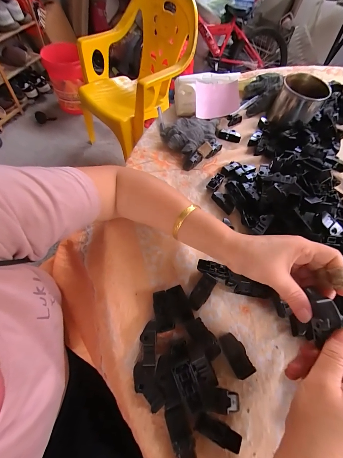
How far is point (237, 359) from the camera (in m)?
0.273
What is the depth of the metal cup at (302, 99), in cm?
49.3
